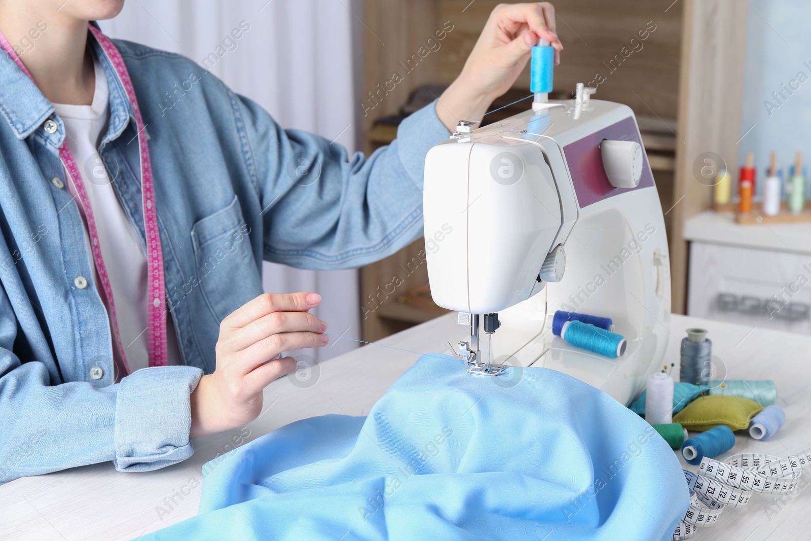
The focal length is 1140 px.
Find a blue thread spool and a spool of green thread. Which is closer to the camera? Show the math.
Blue thread spool: at (747, 390), depth ≈ 106.1 cm
Spool of green thread: at (797, 187), depth ≈ 173.5 cm
Depths: 106.1 < 173.5
Closer: blue thread spool
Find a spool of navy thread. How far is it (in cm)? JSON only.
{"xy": [579, 317], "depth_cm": 105.3}
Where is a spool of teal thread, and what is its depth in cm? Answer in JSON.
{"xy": [594, 339], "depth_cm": 102.7}
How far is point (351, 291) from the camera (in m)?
2.060
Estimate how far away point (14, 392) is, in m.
0.967
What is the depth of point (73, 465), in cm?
95.7
